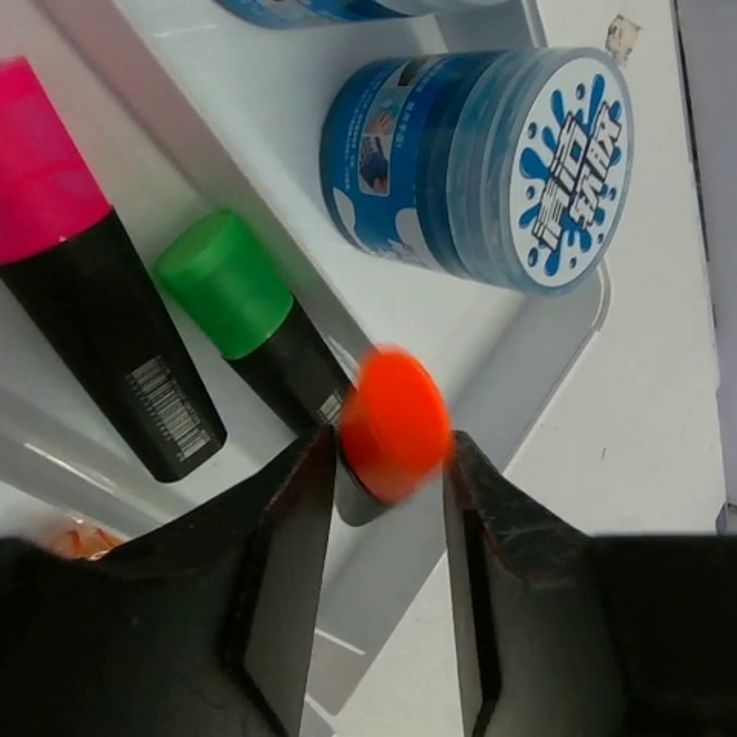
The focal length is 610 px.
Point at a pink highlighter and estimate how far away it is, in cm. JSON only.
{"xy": [6, 161], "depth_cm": 11.3}
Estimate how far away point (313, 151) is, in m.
0.18
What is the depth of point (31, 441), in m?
0.15
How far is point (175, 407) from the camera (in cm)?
15.6
